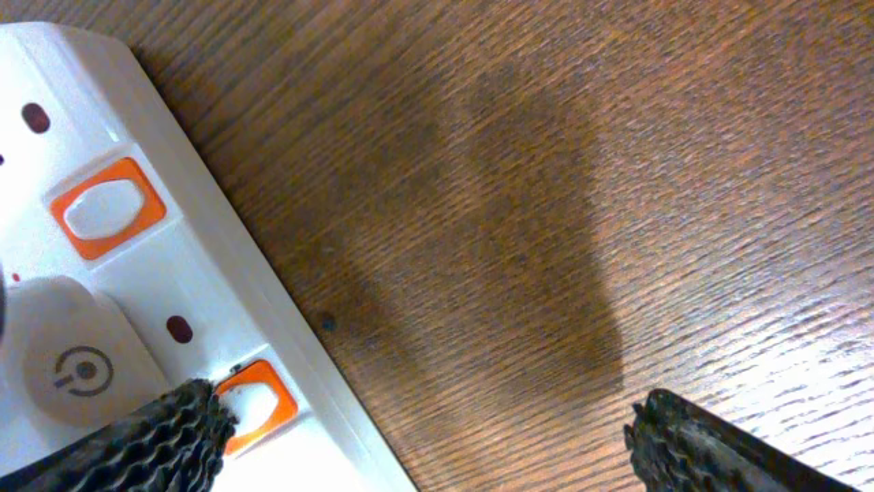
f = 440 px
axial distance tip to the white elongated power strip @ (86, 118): 2.7 centimeters.
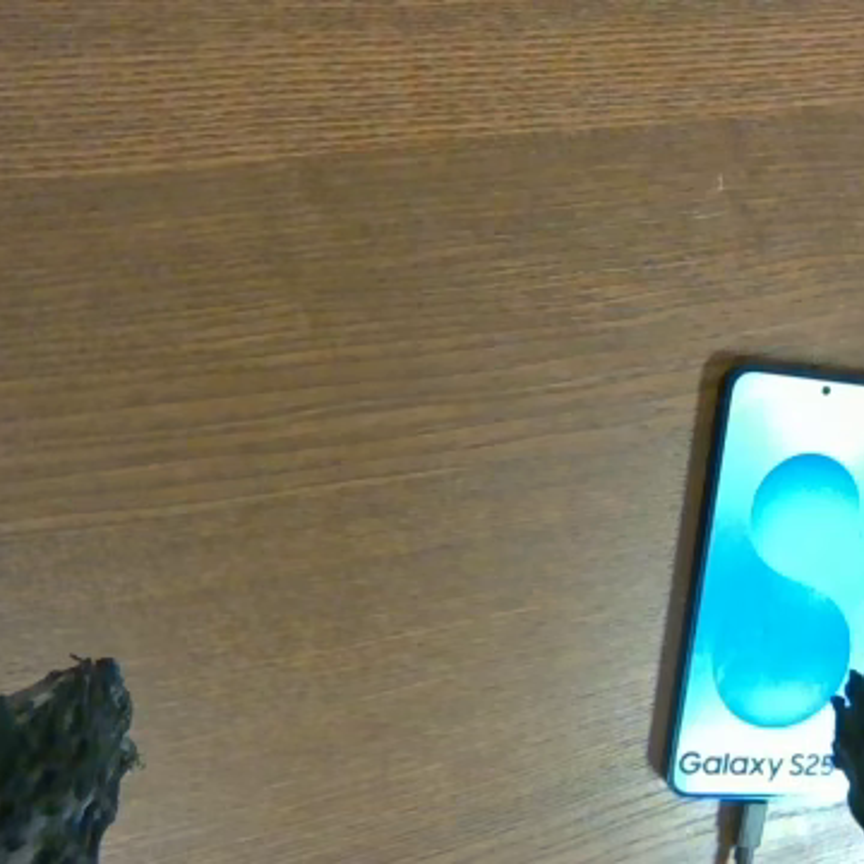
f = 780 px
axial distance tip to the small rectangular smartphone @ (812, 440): 17.9 centimeters.
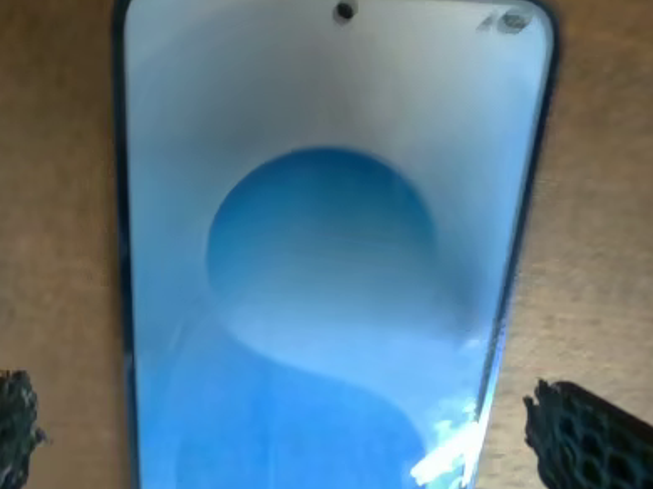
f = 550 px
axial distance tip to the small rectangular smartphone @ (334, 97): 2.6 centimeters.
